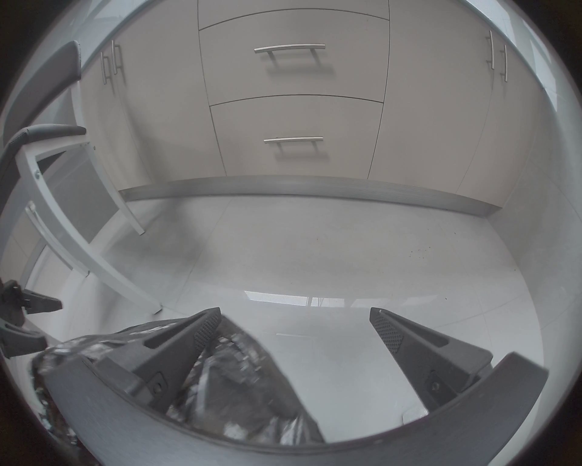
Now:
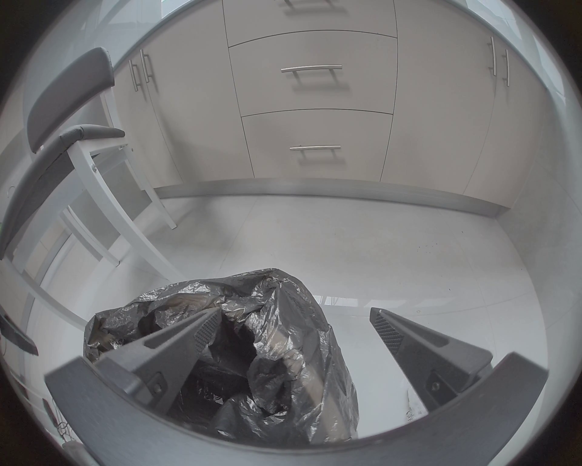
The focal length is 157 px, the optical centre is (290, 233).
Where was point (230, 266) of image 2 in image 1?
[197, 279]
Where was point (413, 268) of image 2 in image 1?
[406, 275]
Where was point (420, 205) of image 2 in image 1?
[409, 204]
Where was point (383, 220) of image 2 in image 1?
[371, 221]
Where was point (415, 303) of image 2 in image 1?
[409, 316]
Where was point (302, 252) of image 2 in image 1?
[280, 261]
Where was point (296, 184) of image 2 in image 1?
[274, 182]
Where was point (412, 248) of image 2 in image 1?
[403, 252]
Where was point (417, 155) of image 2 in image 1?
[408, 150]
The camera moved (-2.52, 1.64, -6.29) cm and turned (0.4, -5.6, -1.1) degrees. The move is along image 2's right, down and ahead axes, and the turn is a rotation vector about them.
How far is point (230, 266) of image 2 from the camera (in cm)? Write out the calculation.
Match in image 1: (197, 279)
Lens distortion: too large to triangulate
Depth ~ 43.4 cm
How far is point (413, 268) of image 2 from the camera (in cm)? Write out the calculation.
Match in image 1: (406, 275)
Lens distortion: too large to triangulate
Depth ~ 36.8 cm
